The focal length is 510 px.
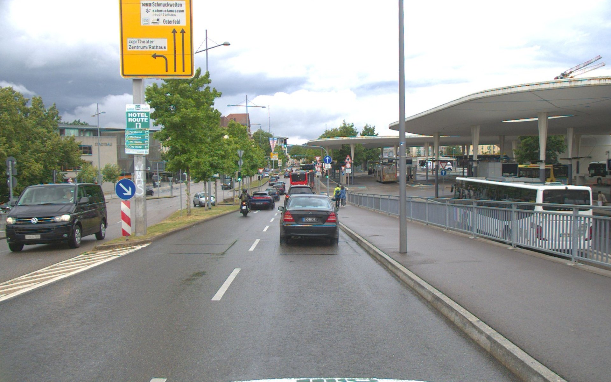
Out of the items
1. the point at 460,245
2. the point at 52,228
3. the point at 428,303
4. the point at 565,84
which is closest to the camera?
the point at 428,303

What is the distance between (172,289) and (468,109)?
28.0 m

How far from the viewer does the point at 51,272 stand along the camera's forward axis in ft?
32.9

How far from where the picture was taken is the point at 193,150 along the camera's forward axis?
87.4 feet

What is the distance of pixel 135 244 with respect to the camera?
1433cm

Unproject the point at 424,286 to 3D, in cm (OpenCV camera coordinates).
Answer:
(172, 141, 773)

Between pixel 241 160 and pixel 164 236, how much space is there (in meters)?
30.4

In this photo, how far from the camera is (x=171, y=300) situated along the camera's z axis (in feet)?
23.4

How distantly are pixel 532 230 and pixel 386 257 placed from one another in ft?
10.1

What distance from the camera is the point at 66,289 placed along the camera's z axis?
7.96m

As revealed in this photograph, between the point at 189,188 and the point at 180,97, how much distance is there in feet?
16.2

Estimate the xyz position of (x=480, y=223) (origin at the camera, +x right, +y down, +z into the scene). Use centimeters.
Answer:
(452, 90, 1366)

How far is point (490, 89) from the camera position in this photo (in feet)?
92.5

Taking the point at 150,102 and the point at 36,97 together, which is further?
the point at 36,97

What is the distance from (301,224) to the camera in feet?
44.7

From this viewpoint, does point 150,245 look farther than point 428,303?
Yes

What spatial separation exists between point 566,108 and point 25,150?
42.8 m

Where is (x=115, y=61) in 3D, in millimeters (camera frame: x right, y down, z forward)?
(-6130, -3795, 16144)

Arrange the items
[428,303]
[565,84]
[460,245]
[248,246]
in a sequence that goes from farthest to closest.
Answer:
[565,84]
[248,246]
[460,245]
[428,303]

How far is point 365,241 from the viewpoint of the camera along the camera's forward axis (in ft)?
46.3

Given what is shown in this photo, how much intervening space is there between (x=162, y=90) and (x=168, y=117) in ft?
5.74

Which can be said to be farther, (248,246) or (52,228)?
(52,228)

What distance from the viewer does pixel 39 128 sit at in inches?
1999
